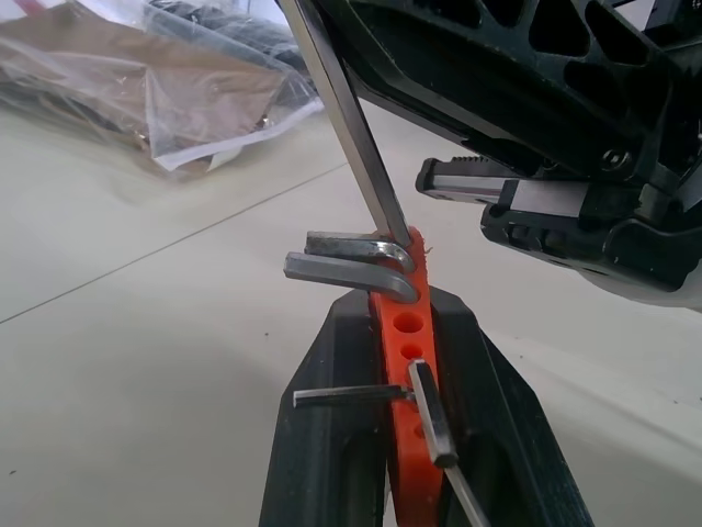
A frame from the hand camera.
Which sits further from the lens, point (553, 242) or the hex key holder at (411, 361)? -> point (553, 242)
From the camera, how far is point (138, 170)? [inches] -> about 11.1in
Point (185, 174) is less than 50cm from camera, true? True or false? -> true
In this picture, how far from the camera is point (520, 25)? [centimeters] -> about 6.3cm
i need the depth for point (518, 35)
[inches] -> about 2.5in
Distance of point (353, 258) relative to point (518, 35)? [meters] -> about 0.041m
